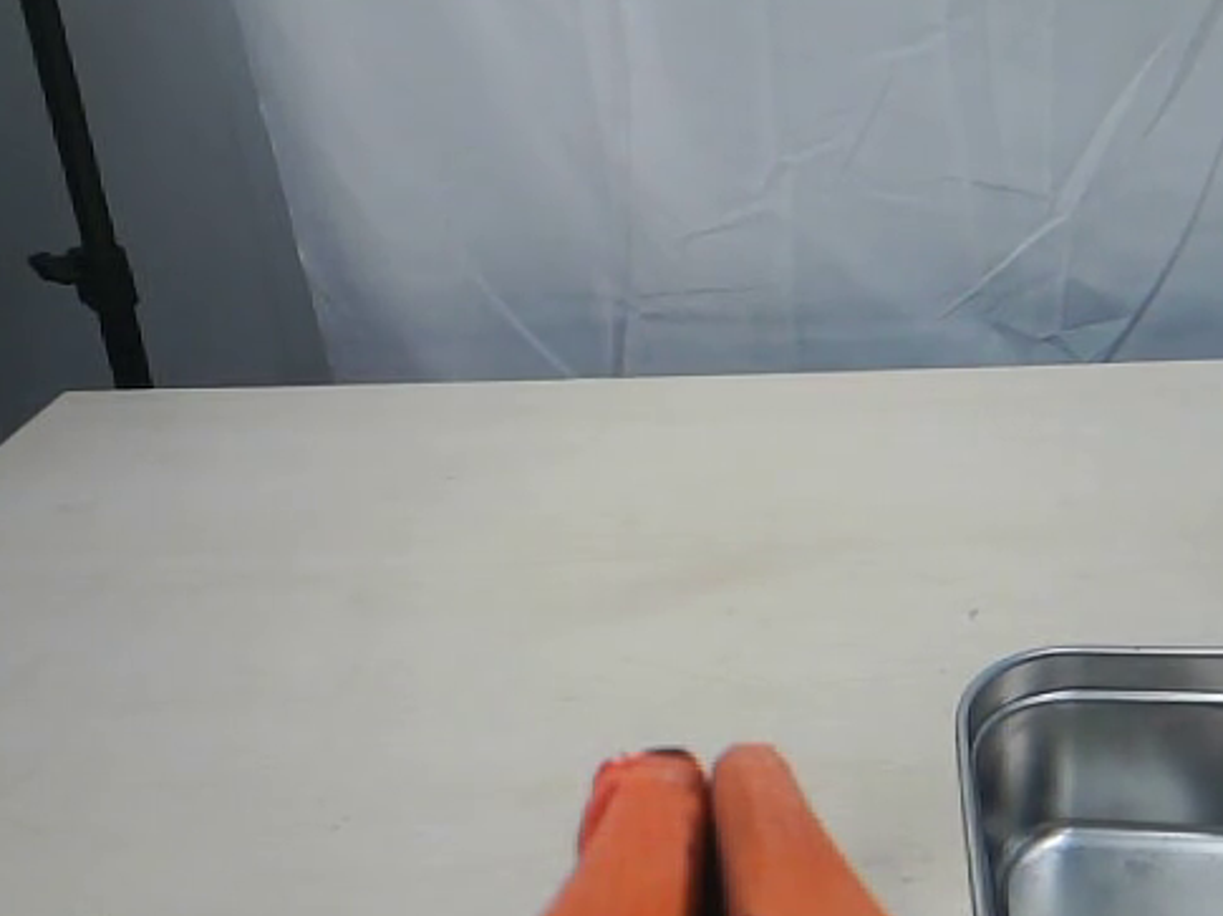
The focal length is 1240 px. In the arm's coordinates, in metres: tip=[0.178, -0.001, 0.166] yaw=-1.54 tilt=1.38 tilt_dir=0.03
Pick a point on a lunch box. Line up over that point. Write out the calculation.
Lunch box: pixel (1201, 697)
Spot straight below the gripper: below the image
Error right in the image ≈ 0.144 m
Error up in the image ≈ 0.194 m
Image right, in the arm's axes = (cos(yaw), sin(yaw)) = (cos(-1.54), sin(-1.54)) = (0.031, -1.000)
Image up, in the arm's axes = (-sin(yaw), cos(yaw)) = (1.000, 0.031)
Move = error right × image right + error up × image up = 0.144 × (0.031, -1.000) + 0.194 × (1.000, 0.031) = (0.198, -0.138) m
New position = tip + move = (0.178, -0.001) + (0.198, -0.138) = (0.376, -0.139) m
Length of the move = √(0.198² + (-0.138)²) = 0.241 m
Lined up before the move (within 0.02 m)? 0.241 ≥ 0.02, so no
